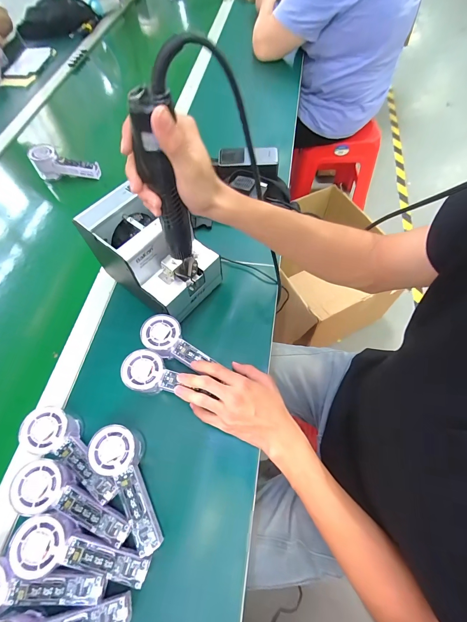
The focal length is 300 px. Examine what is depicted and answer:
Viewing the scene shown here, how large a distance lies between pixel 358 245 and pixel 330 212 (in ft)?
3.307

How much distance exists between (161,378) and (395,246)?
1.158 ft

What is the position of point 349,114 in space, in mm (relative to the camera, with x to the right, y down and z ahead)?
(422, -715, 1079)

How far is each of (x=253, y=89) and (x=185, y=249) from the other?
980 millimetres

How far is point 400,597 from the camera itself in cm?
30.3

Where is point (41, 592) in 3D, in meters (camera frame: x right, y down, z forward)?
(-0.207, 0.304, 0.319)

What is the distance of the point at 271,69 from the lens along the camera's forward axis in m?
1.018

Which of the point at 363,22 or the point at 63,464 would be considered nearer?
the point at 63,464

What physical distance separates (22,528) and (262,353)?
369 mm

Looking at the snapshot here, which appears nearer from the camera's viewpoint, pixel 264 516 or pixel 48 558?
pixel 48 558

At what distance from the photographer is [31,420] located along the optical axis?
0.387 meters

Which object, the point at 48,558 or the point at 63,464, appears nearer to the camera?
the point at 48,558

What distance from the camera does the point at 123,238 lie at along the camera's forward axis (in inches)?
19.63

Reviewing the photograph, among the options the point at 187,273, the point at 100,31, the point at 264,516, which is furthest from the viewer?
the point at 100,31

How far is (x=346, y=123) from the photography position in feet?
3.645

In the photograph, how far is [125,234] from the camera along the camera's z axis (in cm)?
49.5

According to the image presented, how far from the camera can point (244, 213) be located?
0.336 m

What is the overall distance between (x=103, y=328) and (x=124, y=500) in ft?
0.884

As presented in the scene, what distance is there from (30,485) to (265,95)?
1.273m

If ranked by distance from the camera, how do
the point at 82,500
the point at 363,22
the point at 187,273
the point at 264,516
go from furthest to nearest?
the point at 363,22
the point at 264,516
the point at 187,273
the point at 82,500

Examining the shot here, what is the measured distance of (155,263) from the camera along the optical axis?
46.3cm

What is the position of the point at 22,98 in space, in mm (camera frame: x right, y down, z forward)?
(-736, -739, 1031)

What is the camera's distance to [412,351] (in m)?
0.381
